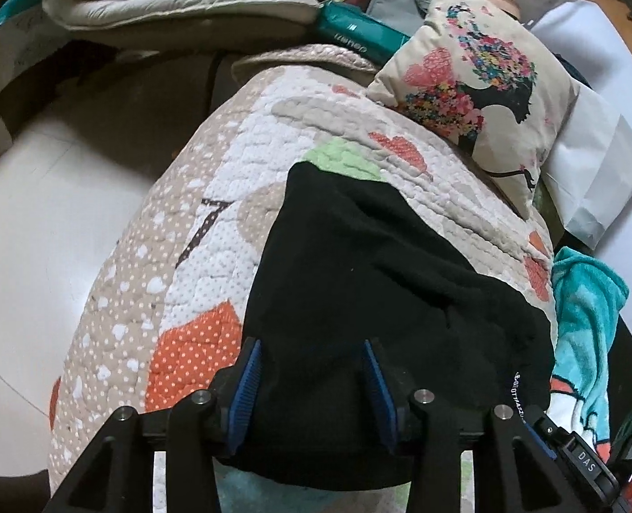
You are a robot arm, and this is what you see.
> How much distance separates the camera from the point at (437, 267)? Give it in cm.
~20 centimetres
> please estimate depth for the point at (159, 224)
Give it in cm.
~18 centimetres
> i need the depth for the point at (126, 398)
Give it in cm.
~11 centimetres
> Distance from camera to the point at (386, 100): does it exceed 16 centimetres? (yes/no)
Yes
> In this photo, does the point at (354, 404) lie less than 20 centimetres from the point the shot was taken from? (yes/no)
Yes
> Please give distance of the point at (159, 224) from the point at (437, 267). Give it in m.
~0.22 metres
